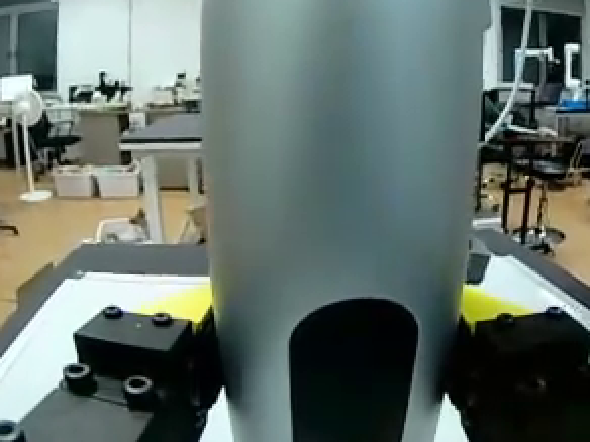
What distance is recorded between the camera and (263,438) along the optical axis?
92 mm

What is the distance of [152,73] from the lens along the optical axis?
478.0 cm

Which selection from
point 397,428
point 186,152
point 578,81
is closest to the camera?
point 397,428

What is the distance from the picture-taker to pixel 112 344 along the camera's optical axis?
7.7 centimetres

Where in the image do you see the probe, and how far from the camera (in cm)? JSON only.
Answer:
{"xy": [342, 247], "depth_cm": 7.2}

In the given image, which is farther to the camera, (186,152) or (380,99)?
(186,152)

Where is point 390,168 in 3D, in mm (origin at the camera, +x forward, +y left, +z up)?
(68, -16, 8)

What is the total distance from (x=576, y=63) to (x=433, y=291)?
5.502 meters

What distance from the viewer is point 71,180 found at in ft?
11.238

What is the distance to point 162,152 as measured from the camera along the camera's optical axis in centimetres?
151.6

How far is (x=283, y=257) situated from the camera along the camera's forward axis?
7.4 centimetres

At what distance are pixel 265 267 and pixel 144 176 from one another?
1.652 m

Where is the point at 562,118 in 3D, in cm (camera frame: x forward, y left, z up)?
(354.5, -264.6, 91.8)

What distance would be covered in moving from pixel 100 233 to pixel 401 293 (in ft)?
7.560

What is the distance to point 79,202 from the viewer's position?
335.1 centimetres

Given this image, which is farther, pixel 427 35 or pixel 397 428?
pixel 397 428

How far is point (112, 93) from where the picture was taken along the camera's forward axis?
4.190m

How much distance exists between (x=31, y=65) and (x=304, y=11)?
617.0 cm
